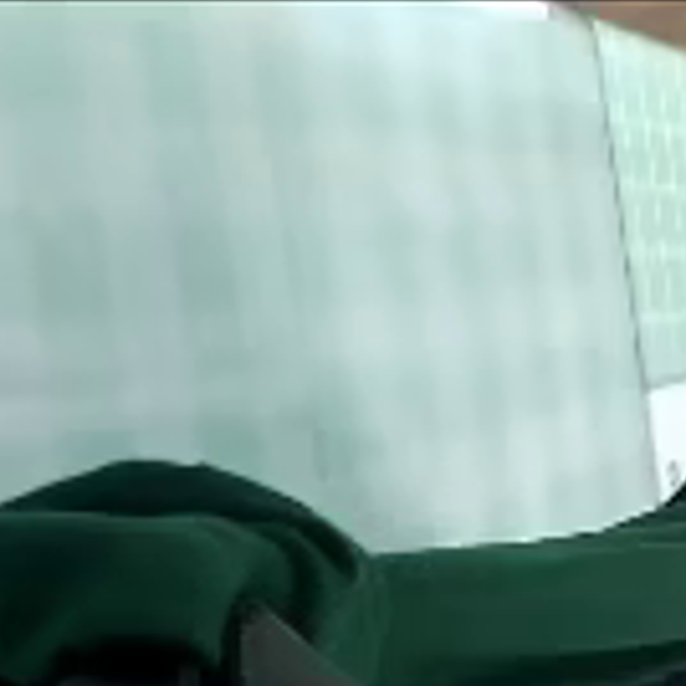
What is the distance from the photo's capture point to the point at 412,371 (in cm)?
59.7

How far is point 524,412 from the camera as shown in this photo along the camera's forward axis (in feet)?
2.23

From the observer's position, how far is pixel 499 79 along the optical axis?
0.71 meters

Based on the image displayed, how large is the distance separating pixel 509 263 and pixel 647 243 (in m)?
0.19

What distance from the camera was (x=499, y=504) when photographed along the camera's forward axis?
643 mm

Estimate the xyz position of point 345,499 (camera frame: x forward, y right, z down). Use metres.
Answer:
(0.539, 0.001, 0.068)

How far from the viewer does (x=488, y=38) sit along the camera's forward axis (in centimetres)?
70.6

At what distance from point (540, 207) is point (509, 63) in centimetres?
8.2

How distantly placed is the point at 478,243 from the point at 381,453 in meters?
0.15

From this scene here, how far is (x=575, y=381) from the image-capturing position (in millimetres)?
731

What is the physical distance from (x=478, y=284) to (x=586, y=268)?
0.423 feet

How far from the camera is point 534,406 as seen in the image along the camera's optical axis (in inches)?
27.07

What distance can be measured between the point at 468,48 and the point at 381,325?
18.9 cm

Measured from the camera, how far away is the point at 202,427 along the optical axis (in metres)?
0.47

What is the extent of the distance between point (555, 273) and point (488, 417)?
0.12 meters

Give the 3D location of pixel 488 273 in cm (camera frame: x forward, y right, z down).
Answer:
(66.9, 7.7, -3.6)

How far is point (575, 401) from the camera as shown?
0.73m

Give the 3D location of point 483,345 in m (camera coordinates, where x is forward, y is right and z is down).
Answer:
(0.654, 0.073, 0.002)
